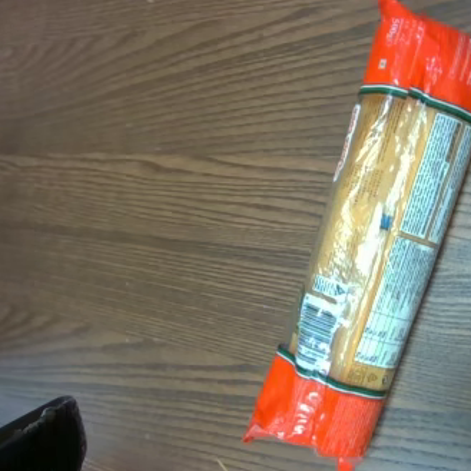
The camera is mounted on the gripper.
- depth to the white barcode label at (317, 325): 29 cm.
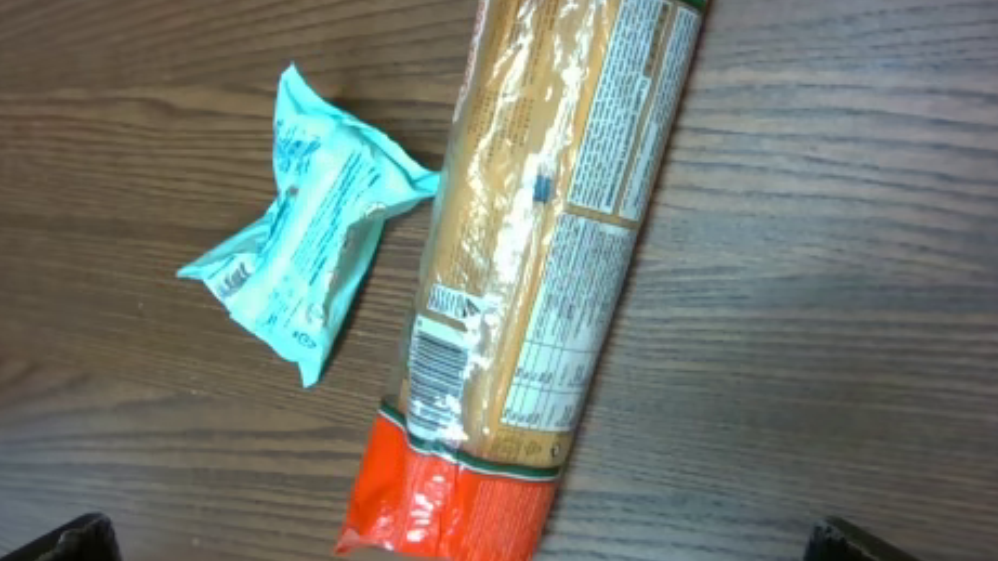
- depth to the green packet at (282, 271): 31 cm.
